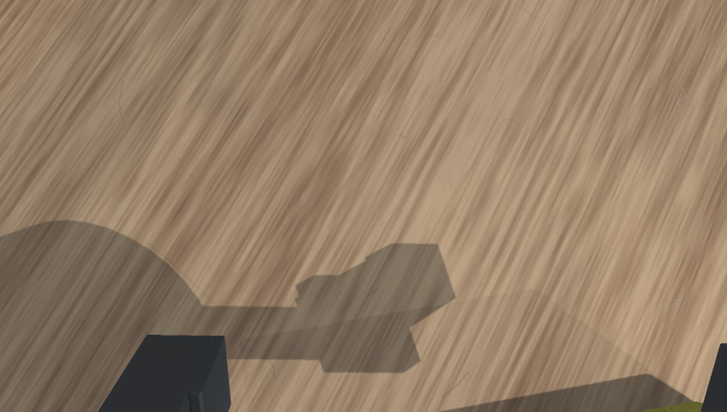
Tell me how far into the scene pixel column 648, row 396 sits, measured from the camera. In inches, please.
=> 8.0in
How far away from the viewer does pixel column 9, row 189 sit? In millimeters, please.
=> 218mm
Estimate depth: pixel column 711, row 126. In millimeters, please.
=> 227mm
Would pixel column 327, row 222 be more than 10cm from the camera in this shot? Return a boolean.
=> true
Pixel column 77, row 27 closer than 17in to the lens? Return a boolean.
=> true
